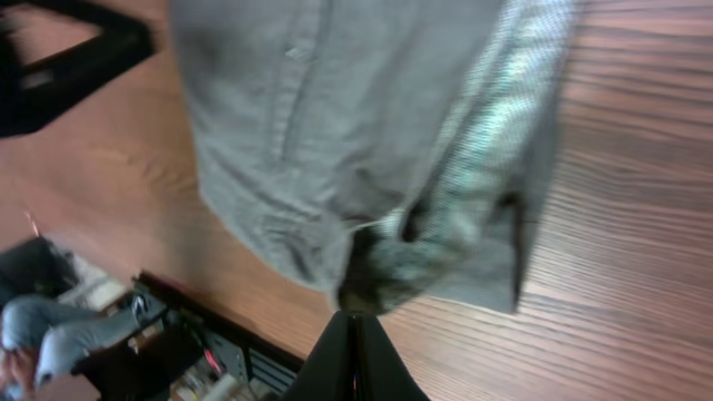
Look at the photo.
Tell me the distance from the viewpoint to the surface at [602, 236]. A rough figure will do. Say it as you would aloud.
Twenty-one centimetres
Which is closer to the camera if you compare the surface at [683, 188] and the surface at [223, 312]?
The surface at [683, 188]
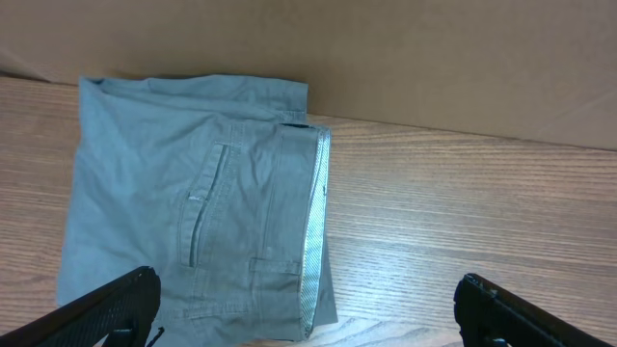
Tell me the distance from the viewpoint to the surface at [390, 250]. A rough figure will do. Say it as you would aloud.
Thirty-eight centimetres
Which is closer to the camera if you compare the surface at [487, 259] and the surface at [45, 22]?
The surface at [45, 22]
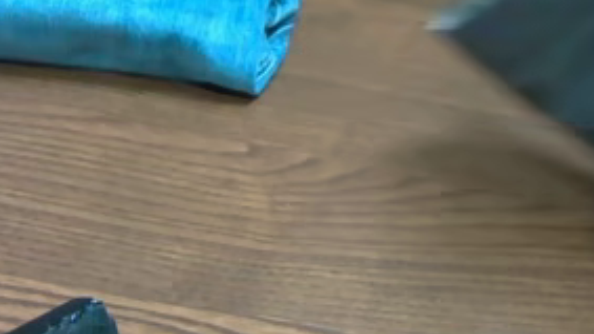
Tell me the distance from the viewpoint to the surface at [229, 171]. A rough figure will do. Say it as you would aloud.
Thirty-nine centimetres
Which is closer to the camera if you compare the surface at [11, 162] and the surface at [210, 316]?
The surface at [210, 316]
